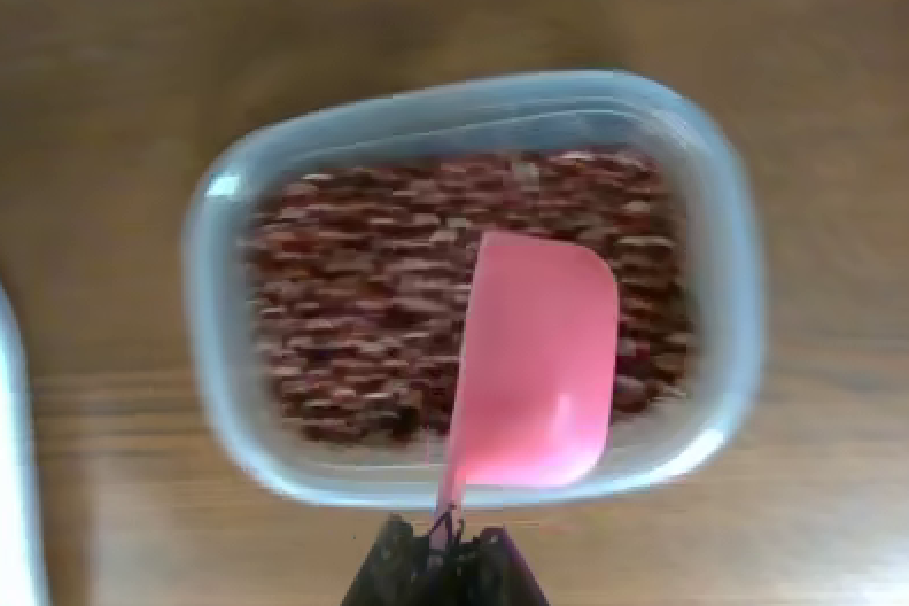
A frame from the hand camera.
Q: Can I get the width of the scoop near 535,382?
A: About 23 millimeters
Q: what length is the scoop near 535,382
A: About 38 millimeters
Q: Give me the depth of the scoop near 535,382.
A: About 109 millimeters
